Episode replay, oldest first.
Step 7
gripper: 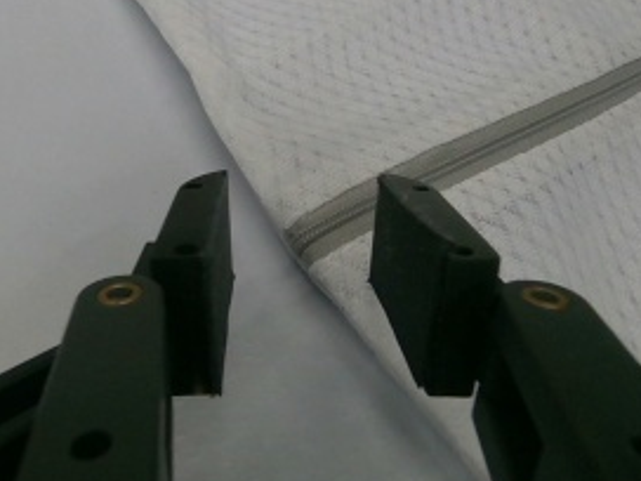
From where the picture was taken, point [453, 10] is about 18.5 centimetres away.
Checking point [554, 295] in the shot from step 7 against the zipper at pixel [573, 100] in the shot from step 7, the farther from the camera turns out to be the zipper at pixel [573, 100] in the shot from step 7.
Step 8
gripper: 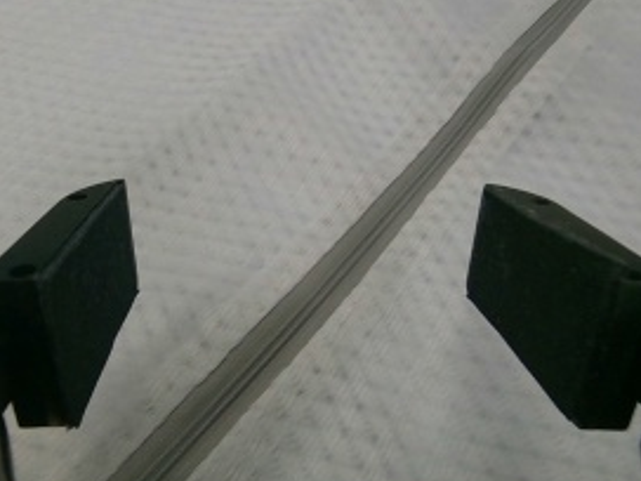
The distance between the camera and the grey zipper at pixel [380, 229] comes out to 15.6 centimetres.
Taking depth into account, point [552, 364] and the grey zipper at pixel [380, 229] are 7.4 centimetres apart.
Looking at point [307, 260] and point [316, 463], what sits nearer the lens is point [316, 463].
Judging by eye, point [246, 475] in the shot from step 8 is 12.0 centimetres from the camera.
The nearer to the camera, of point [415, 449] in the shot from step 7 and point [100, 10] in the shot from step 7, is point [415, 449] in the shot from step 7.
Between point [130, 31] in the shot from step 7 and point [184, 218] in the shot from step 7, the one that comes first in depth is point [184, 218] in the shot from step 7.
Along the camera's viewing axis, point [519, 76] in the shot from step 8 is 19.3 centimetres out.
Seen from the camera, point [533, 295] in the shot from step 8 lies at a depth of 9.2 centimetres.
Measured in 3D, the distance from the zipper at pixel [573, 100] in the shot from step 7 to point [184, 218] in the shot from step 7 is 13.6 centimetres.
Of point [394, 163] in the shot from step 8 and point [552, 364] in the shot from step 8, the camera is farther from point [394, 163] in the shot from step 8.
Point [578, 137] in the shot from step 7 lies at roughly 15.5 centimetres from the camera.
